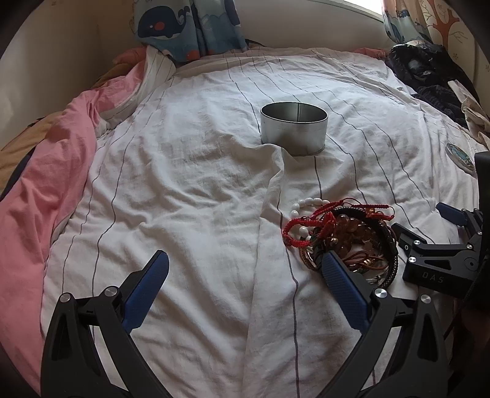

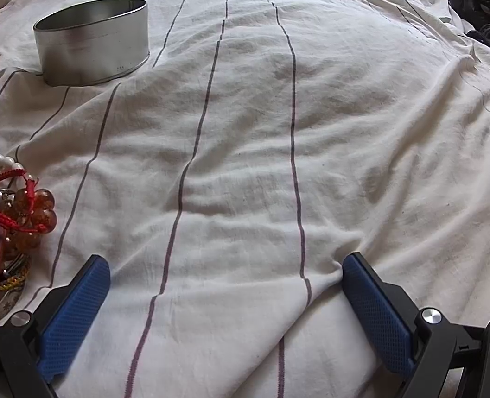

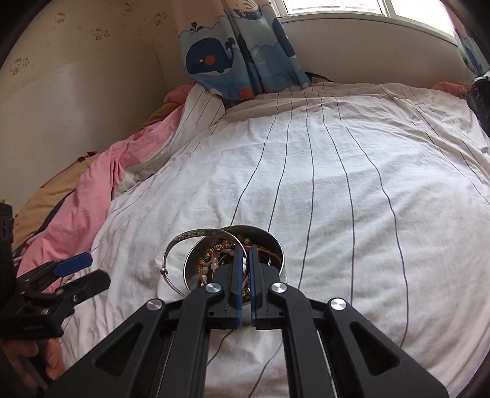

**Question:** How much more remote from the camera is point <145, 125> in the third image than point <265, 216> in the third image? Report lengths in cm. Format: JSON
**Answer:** {"result_cm": 43.4}

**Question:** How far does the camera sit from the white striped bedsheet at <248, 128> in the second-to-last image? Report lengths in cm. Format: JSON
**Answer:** {"result_cm": 15.4}

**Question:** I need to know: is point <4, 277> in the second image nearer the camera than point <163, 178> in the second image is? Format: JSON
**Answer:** {"result": true}

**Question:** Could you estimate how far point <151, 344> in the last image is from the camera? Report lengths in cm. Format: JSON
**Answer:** {"result_cm": 4.6}

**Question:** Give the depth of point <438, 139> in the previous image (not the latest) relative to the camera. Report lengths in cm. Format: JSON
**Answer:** {"result_cm": 15.9}

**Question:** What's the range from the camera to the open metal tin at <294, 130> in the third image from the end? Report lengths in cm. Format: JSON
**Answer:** {"result_cm": 21.7}

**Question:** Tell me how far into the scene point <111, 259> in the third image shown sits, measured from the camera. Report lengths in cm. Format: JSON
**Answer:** {"result_cm": 25.6}

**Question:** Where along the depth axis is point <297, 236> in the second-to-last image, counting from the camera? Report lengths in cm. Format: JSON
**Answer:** {"result_cm": 11.7}

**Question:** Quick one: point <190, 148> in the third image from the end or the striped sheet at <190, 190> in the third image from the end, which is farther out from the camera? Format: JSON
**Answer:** {"result": "point <190, 148> in the third image from the end"}

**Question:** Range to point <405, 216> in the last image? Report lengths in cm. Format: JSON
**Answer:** {"result_cm": 16.3}

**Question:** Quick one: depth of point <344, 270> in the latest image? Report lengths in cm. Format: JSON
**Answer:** {"result_cm": 15.6}

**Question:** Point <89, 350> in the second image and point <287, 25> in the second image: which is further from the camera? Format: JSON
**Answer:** {"result": "point <287, 25> in the second image"}

